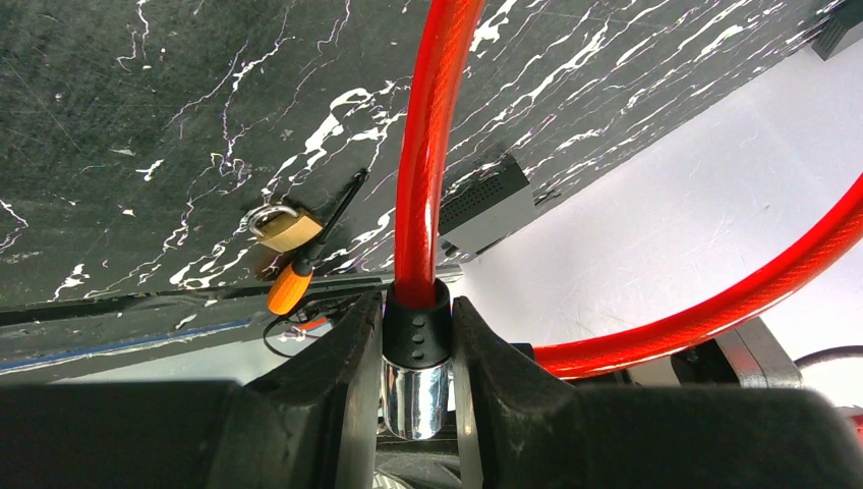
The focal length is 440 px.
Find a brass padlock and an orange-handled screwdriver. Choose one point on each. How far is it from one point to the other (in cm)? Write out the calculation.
Brass padlock: pixel (292, 228), depth: about 29.6 cm
Orange-handled screwdriver: pixel (289, 287), depth: about 37.9 cm
Offset across the image: about 5.4 cm
Depth offset = 37.9 - 29.6 = 8.3 cm
Straight-line distance = sqrt(offset across the image^2 + depth offset^2) = sqrt(5.4^2 + 8.3^2) = 9.9 cm
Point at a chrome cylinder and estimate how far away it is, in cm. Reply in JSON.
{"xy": [414, 387], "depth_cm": 13.9}
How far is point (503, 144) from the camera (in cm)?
36.8
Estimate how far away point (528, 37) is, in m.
0.24
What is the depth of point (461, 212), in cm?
43.4
